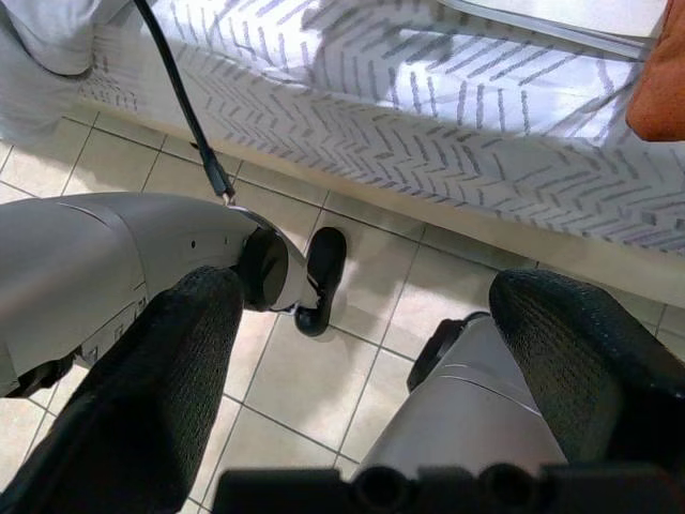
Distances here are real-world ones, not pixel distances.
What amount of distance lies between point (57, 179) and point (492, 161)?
89.9 cm

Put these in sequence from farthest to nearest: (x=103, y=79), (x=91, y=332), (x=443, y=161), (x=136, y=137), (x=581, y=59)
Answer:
1. (x=136, y=137)
2. (x=103, y=79)
3. (x=443, y=161)
4. (x=581, y=59)
5. (x=91, y=332)

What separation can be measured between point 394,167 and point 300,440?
504mm

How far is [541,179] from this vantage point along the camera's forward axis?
33.8 centimetres

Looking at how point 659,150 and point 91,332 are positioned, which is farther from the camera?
point 659,150

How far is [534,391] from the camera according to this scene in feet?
0.287

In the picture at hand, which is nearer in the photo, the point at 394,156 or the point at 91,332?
the point at 91,332

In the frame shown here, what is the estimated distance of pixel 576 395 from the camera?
0.071m

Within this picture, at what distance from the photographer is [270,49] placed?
1.071 feet

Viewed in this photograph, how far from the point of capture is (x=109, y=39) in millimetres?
391

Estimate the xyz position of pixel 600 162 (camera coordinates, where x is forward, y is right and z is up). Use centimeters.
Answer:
(28.5, 17.0, 6.0)

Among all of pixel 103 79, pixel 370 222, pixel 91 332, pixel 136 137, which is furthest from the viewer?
pixel 136 137

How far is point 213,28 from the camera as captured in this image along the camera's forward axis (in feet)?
1.108

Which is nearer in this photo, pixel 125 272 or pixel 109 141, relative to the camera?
pixel 125 272

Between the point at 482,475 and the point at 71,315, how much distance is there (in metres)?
0.196

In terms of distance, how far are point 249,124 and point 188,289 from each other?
1.345ft

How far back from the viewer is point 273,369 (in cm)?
73.8

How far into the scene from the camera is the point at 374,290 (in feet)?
2.318

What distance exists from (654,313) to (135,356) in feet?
2.303

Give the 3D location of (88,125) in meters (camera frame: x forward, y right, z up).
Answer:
(0.885, -0.516, 0.259)

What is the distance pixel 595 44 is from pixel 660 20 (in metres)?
0.031

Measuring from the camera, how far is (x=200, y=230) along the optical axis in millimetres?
289

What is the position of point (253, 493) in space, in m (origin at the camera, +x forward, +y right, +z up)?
(0.049, -0.010, -0.027)
